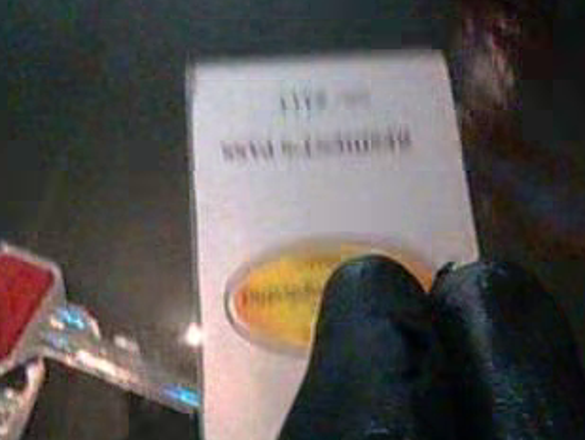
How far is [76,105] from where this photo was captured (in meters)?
0.222

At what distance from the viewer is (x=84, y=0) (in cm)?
23.7

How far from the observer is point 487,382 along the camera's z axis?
0.068 metres

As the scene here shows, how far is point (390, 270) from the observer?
0.091 metres

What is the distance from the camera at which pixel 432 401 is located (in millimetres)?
66

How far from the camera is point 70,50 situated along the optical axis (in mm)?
230

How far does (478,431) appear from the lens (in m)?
0.065

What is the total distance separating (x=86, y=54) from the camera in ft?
0.751
